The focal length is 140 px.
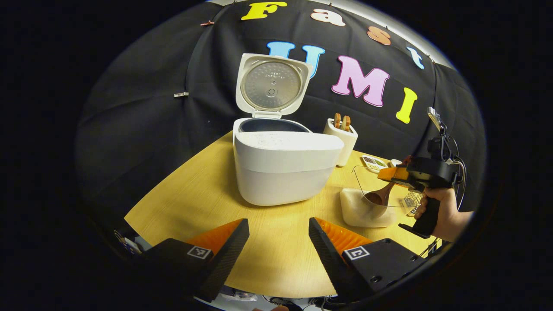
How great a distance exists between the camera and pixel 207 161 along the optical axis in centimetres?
44.2

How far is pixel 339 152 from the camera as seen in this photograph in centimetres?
25.1

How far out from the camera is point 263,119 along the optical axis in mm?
435

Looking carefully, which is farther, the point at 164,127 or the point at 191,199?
the point at 164,127

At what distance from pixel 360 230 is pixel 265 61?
0.61 m

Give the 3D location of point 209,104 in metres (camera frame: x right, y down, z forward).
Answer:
(-0.420, -0.376, 0.717)

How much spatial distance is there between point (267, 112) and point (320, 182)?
1.042ft

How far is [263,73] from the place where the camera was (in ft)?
1.17

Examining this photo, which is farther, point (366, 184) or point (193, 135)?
point (193, 135)

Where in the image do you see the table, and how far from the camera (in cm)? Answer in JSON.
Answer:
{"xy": [194, 194], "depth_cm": 30.5}

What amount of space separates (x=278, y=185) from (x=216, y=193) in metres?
0.18

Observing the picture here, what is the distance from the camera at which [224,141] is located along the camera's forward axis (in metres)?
0.59

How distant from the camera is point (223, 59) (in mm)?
566

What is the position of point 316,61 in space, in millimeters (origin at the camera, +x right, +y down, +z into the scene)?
(220, -612, 567)

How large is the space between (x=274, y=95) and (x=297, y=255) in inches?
20.14

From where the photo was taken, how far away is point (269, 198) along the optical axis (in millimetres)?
277

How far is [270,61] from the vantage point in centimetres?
32.9

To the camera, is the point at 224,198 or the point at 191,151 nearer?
the point at 224,198
